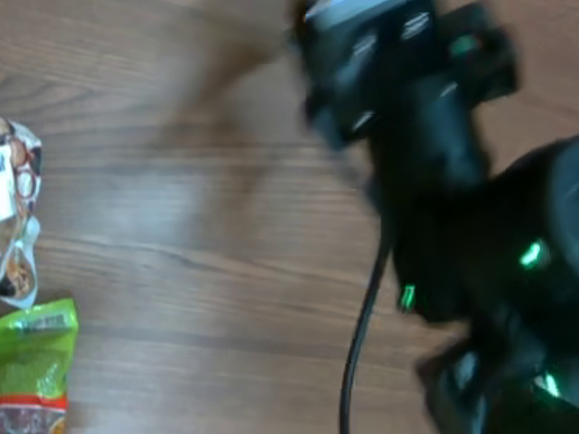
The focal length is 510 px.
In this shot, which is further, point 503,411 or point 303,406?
point 303,406

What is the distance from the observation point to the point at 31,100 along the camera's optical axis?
1.256 ft

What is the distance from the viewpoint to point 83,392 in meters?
0.391

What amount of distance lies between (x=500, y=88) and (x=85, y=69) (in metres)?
0.311

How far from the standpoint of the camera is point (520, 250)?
0.617 feet

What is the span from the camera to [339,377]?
486 mm

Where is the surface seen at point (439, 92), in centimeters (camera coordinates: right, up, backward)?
(6.5, 5.5, -24.0)

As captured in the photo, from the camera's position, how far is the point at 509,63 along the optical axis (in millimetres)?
237

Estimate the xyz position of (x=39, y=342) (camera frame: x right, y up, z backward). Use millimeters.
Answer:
(-192, -97, -364)

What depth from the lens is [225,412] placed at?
440mm

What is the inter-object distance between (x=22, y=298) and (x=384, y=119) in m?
0.296

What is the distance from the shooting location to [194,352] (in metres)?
0.431

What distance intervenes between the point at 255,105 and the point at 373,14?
0.271m

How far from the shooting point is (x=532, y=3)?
1.962 feet

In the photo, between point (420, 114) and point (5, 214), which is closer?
point (420, 114)

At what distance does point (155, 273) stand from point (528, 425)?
0.366 m

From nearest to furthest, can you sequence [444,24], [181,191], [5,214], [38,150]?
1. [444,24]
2. [5,214]
3. [38,150]
4. [181,191]

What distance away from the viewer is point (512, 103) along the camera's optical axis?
581 millimetres

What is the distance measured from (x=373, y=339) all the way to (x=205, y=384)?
16.9 cm

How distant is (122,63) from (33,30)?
7.5 cm

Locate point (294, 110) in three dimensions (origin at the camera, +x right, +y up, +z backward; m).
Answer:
(0.003, 0.099, -0.477)

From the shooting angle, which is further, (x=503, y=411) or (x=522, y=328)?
(x=522, y=328)

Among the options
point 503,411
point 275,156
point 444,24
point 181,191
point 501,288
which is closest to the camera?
point 503,411
